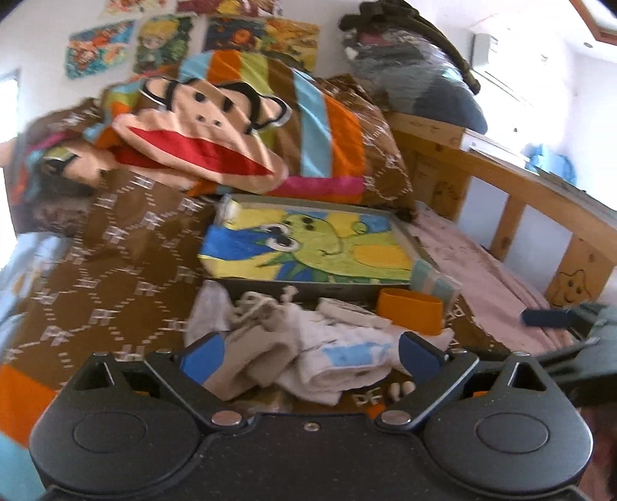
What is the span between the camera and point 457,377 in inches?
2.87

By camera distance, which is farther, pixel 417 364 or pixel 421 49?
pixel 421 49

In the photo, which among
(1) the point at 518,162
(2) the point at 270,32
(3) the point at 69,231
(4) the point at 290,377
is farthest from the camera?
(2) the point at 270,32

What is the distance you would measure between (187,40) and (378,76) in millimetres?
853

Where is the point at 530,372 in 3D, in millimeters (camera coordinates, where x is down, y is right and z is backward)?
(35, 72, -70)

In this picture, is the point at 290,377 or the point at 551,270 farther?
the point at 551,270

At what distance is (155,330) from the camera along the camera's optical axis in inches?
11.48

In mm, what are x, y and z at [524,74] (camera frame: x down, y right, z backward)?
(-1338, 1491, -1261)

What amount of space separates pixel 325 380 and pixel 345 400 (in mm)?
33

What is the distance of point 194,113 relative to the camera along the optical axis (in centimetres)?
47.0

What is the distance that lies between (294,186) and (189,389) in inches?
20.76

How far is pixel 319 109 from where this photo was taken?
1.946 feet

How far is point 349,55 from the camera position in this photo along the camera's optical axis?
3.354ft

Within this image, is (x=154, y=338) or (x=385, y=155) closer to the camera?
(x=154, y=338)

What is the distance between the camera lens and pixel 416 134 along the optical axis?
87.0 cm

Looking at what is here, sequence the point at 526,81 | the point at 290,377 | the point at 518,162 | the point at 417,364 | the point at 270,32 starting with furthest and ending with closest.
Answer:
the point at 526,81, the point at 270,32, the point at 518,162, the point at 290,377, the point at 417,364

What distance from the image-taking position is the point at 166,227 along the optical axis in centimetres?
44.5

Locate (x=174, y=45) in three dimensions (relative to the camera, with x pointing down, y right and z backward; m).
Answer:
(-0.973, -0.610, -0.884)

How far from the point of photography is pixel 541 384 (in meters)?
0.06

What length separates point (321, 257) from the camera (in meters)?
0.48

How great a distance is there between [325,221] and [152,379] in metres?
0.52

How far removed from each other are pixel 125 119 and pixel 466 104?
3.549 feet

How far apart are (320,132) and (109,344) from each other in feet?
1.79
